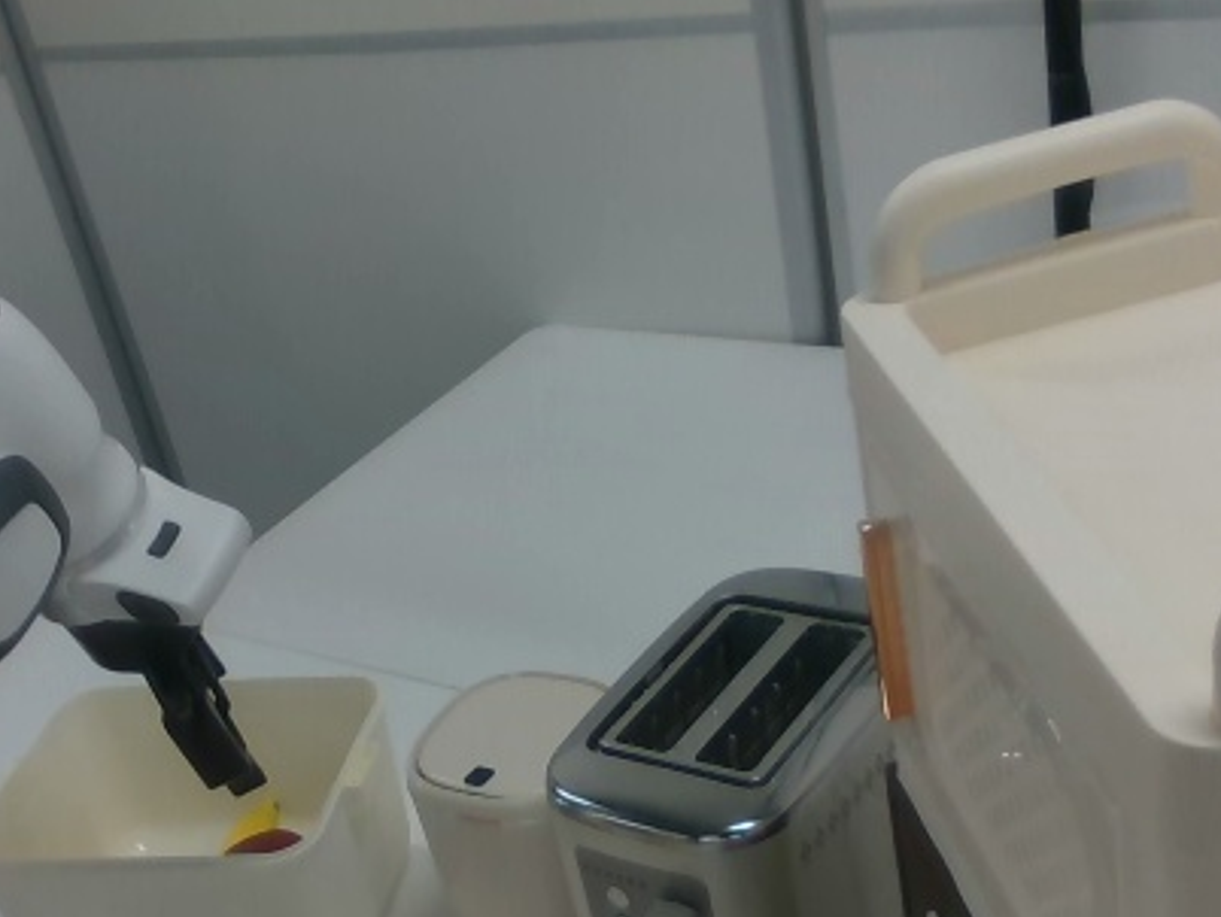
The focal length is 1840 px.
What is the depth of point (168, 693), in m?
1.009
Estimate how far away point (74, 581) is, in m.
0.920
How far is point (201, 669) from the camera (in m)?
1.029
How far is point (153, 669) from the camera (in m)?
0.997
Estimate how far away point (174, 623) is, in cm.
98.5
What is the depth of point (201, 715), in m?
0.989
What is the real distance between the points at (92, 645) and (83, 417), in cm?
14.5
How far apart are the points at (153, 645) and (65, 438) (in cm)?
14.7
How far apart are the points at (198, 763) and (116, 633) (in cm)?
8.9
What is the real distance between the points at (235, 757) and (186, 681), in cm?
5.0
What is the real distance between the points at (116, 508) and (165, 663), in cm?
11.0
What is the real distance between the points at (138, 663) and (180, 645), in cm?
2.5
